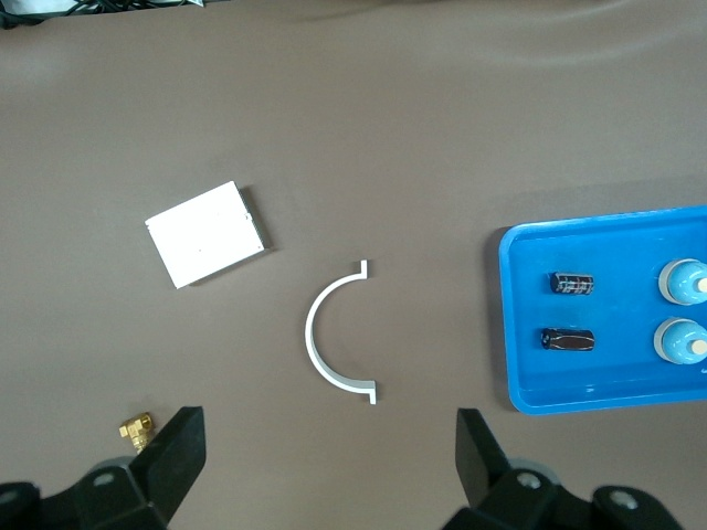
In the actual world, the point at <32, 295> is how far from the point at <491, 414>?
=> About 68.1 centimeters
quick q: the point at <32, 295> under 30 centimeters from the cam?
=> No
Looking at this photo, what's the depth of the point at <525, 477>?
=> About 10.4 centimeters
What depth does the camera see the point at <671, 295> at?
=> About 58.5 centimeters
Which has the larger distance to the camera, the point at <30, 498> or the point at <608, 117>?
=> The point at <608, 117>
